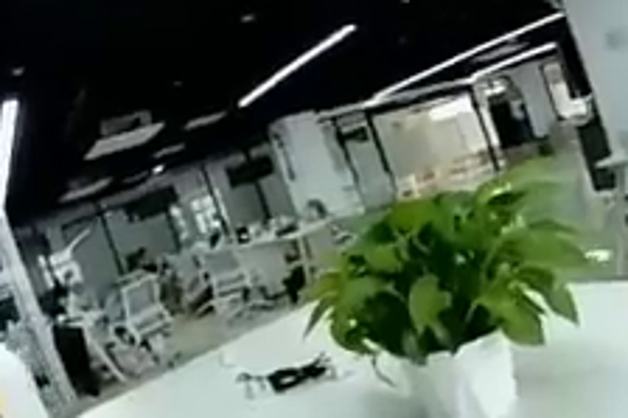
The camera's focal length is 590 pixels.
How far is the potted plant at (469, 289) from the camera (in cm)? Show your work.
Physical span ≈ 24.5 cm
Edge pixels: (383, 219), (538, 344)
Span in the image = sqrt((538 - 383)^2 + (344 - 219)^2) = 199 px
Depth = focal length * physical span / span in the image = 590 * 24.5 / 199 = 72.6 cm
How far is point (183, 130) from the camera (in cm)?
568.6
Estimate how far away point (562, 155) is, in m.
5.301
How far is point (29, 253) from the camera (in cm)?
563.8
